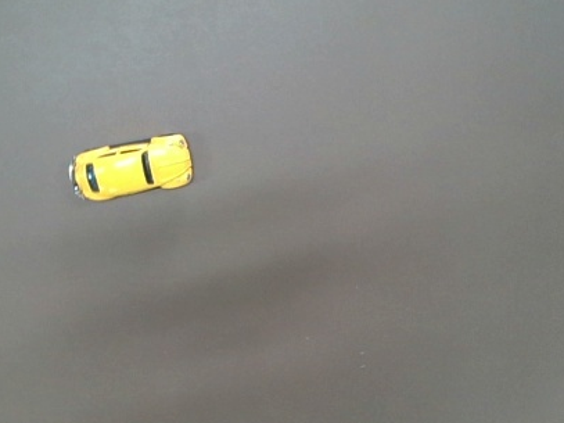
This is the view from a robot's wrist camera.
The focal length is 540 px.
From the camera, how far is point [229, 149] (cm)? Close to 50.0 cm.
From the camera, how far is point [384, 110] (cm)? Close to 51.3 cm.
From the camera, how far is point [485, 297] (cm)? Close to 57.3 cm.
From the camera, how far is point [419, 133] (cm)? Close to 52.3 cm.
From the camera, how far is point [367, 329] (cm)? Close to 56.2 cm.
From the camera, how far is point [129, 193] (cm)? Close to 47.1 cm.
